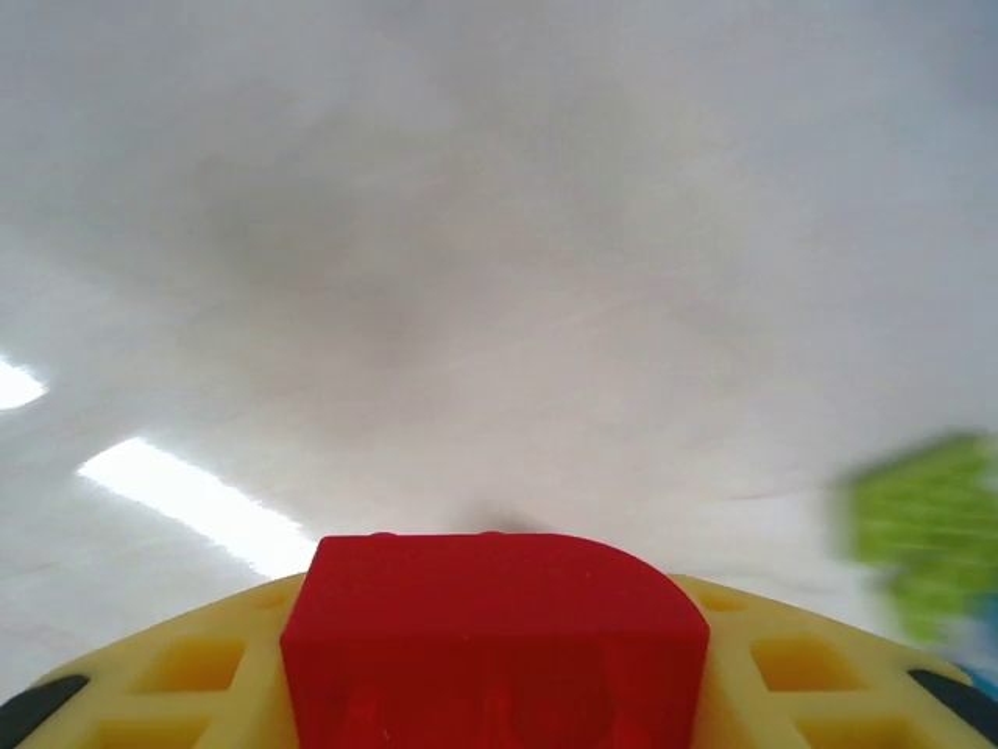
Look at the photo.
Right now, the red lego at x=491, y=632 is 3cm from the gripper tips.
